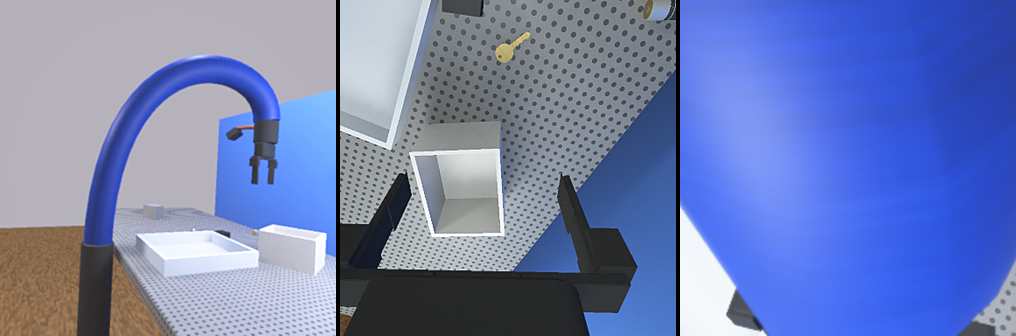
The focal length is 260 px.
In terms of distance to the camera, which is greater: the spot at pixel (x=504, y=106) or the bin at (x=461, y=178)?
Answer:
the bin at (x=461, y=178)
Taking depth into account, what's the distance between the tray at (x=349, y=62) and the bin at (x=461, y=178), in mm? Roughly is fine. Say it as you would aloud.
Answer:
two hundred fifteen millimetres
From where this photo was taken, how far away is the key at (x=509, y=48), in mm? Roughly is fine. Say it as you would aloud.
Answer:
three hundred eleven millimetres
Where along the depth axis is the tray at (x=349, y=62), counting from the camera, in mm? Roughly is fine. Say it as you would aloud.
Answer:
three hundred sixteen millimetres
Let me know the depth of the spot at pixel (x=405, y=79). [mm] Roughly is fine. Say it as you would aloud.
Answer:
two hundred ninety-four millimetres
